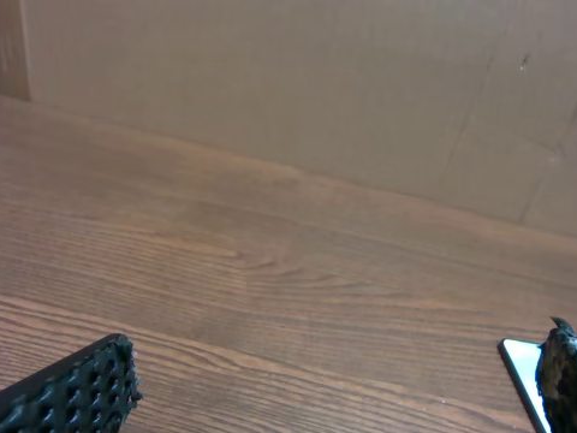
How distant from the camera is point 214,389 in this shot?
0.274 meters

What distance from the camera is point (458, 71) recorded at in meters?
0.524

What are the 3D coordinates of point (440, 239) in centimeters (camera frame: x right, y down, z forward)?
(20.4, 3.2, 50.6)

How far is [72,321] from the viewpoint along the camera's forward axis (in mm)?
305

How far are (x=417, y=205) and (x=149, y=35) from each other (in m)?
0.467

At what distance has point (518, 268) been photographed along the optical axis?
479 millimetres

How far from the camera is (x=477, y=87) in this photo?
20.81 inches

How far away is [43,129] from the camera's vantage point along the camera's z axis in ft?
1.901

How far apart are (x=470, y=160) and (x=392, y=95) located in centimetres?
15.8

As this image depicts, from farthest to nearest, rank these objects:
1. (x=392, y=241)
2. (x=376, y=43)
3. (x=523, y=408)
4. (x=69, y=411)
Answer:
(x=376, y=43)
(x=392, y=241)
(x=523, y=408)
(x=69, y=411)

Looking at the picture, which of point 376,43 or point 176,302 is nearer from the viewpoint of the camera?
point 176,302

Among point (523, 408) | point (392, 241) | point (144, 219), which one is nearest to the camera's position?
point (523, 408)

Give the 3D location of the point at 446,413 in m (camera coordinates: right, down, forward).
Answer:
(0.119, 0.148, 0.282)

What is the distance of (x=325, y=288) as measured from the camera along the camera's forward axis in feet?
1.262

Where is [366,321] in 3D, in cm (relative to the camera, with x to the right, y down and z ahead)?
(7.2, 9.7, 35.3)

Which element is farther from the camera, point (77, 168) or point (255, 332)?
point (77, 168)

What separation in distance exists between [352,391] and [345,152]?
1.296ft

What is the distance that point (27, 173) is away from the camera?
47.2cm

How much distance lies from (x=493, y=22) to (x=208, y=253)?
46.6 cm

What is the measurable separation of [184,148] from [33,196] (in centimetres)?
22.3

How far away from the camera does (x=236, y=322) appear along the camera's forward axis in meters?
0.328

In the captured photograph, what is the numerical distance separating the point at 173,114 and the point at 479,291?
0.506 m
